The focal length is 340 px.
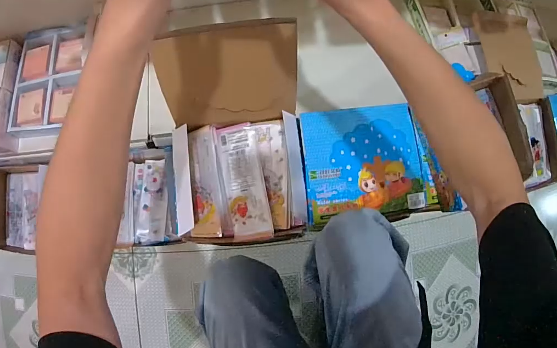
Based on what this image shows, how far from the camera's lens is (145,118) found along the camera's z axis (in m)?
0.74

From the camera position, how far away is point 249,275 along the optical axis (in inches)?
22.97

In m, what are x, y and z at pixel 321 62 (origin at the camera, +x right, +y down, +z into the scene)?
(0.107, -0.259, 0.762)

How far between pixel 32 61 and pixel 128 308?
2.410 feet

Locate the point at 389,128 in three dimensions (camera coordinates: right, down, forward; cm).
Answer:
(23.4, -8.8, 67.7)

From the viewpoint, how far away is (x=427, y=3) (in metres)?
0.77

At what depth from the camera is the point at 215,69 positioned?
53.9 centimetres

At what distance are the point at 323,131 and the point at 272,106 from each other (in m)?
0.11

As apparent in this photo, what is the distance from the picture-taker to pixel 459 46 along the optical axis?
742 mm

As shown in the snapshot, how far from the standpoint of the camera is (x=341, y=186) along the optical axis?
0.65 m

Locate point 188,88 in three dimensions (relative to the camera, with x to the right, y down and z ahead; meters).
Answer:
(-0.157, -0.150, 0.565)

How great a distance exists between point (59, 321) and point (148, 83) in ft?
2.07

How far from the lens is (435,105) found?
29.5 centimetres

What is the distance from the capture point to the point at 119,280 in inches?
32.25

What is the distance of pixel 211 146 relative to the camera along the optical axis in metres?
0.66
